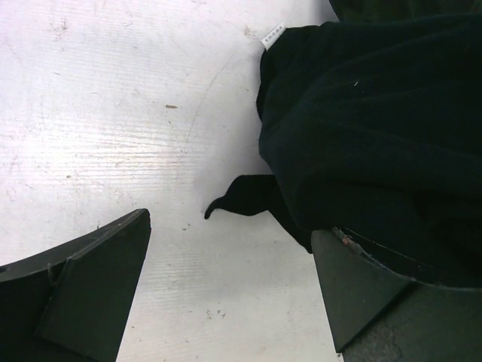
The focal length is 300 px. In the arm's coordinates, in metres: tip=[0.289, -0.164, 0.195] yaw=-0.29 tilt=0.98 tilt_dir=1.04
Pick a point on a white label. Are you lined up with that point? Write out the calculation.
White label: at (273, 35)
Going straight down, the gripper lands at: (182, 208)
Gap right in the picture ~ 0.102 m
Gap up in the picture ~ 0.206 m
Picture right, in the arm's axes = (cos(yaw), sin(yaw)) = (cos(-0.29), sin(-0.29)) = (0.958, -0.286)
Picture up, in the arm's axes = (-sin(yaw), cos(yaw)) = (0.286, 0.958)
Move = gap right * picture right + gap up * picture up = 0.102 * (0.958, -0.286) + 0.206 * (0.286, 0.958) = (0.157, 0.168) m
New position = tip + move = (0.289, -0.164) + (0.157, 0.168) = (0.446, 0.004) m
Length of the move = sqrt(0.157**2 + 0.168**2) = 0.230 m
Lined up (within 0.02 m)? 0.230 >= 0.02, so no
